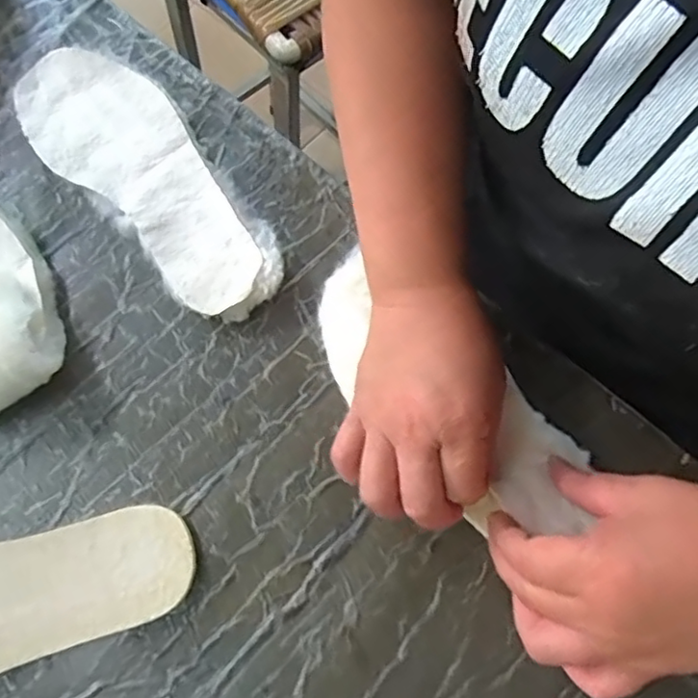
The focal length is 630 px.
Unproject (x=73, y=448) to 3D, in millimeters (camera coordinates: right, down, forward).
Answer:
(-176, 63, 393)

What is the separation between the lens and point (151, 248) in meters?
0.41

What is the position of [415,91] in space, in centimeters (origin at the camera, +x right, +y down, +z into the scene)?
(3.4, -13.1, 31.4)

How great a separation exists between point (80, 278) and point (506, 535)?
1.027 feet

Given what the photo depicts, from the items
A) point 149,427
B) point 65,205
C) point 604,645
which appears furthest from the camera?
point 65,205

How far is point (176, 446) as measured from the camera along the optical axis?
1.296 feet

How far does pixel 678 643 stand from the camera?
11.94 inches

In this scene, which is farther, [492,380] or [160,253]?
[160,253]

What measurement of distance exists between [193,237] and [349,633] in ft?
0.86

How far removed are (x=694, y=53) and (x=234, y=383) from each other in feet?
0.99

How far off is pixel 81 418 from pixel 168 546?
10.1 centimetres

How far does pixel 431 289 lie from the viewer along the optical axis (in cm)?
33.3

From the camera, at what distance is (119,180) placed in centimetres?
42.6

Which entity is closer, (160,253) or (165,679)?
(165,679)

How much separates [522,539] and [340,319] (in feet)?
0.52

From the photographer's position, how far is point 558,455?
379 millimetres

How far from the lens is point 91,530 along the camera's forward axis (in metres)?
0.37

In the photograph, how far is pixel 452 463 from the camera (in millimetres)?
324

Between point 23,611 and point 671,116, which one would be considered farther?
point 23,611

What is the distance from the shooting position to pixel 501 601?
381 millimetres

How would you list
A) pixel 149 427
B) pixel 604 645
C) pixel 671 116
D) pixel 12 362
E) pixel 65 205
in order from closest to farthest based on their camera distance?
1. pixel 671 116
2. pixel 604 645
3. pixel 12 362
4. pixel 149 427
5. pixel 65 205

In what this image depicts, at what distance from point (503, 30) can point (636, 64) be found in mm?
50

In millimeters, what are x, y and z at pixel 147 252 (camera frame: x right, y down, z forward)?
(-139, -67, 418)
